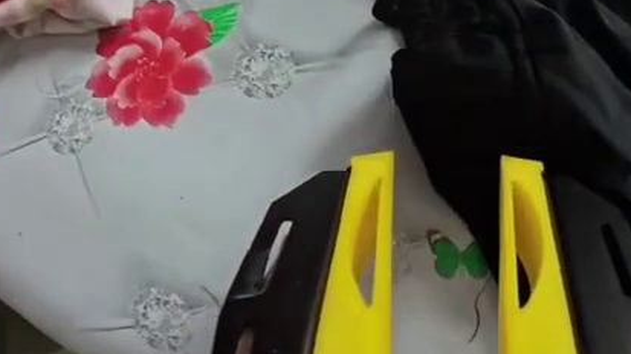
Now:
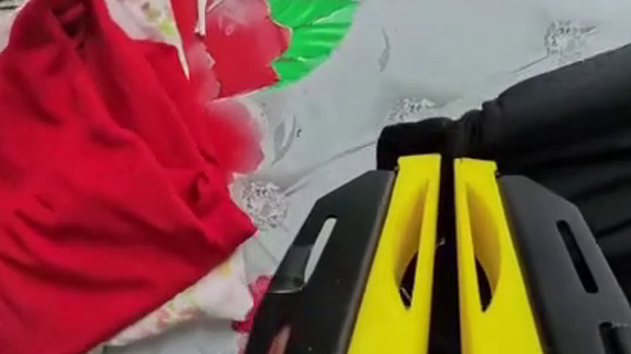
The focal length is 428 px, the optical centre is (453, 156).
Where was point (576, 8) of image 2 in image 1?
out of view
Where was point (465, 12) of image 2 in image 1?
out of view
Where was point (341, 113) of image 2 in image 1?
out of view
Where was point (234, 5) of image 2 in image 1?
out of view
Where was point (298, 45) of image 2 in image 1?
out of view
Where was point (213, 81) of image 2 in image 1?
out of view
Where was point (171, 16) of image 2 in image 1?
out of view
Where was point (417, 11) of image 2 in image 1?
out of view
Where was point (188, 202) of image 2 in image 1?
out of view
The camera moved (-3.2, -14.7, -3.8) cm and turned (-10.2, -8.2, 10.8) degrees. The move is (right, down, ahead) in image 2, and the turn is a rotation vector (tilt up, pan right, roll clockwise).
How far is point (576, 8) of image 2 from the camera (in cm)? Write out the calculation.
Match in image 1: out of view, so can't triangulate
Depth ≈ 23.5 cm
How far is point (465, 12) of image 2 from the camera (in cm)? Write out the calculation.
Match in image 1: out of view, so can't triangulate
Depth ≈ 23.0 cm
